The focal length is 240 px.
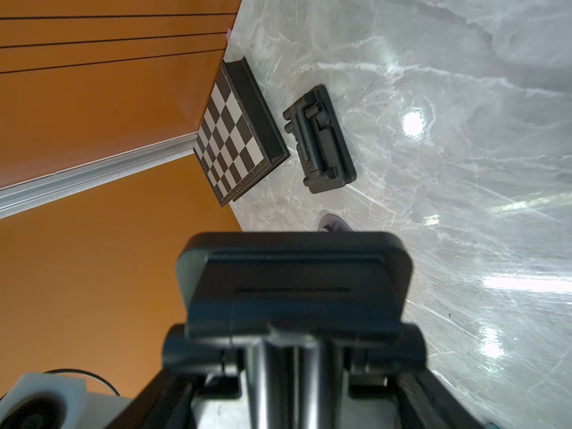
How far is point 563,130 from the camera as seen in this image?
0.482 feet

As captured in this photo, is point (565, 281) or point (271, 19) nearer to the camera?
point (565, 281)

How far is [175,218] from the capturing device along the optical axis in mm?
698

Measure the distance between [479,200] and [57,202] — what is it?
31.63 inches

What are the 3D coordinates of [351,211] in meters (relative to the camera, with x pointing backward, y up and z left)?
(-0.326, 0.004, -0.090)

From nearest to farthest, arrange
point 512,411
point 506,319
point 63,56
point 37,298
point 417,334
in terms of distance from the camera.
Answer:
1. point 417,334
2. point 506,319
3. point 512,411
4. point 63,56
5. point 37,298

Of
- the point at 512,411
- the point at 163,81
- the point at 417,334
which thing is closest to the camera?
the point at 417,334

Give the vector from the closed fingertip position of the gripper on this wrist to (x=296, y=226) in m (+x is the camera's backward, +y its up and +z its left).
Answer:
(-0.361, 0.027, -0.016)

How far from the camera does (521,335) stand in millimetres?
217

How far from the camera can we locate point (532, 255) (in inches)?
7.32

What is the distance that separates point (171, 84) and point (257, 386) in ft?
1.702

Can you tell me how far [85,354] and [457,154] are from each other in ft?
2.594

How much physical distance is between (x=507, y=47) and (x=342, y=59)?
13.9 centimetres

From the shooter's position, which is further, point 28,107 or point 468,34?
point 28,107

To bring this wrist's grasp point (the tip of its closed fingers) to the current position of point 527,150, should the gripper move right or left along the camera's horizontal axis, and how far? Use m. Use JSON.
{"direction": "right", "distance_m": 0.168}

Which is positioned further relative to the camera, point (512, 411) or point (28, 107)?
point (28, 107)

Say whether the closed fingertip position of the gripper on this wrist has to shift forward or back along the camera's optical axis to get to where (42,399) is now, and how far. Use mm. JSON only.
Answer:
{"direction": "forward", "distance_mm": 28}

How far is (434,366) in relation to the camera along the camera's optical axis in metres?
0.321

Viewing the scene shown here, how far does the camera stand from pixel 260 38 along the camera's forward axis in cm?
33.0

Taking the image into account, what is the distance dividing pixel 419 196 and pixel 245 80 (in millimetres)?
294

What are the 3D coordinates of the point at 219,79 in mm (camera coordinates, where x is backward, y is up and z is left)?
(-386, 202, 105)

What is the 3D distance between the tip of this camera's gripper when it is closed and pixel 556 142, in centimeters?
20.6

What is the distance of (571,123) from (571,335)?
0.525ft

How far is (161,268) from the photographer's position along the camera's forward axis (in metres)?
0.667

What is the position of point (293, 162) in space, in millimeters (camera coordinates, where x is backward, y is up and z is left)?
(-386, 78, -12)

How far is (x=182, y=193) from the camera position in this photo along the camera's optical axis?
715 millimetres

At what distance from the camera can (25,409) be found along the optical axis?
0.392 ft
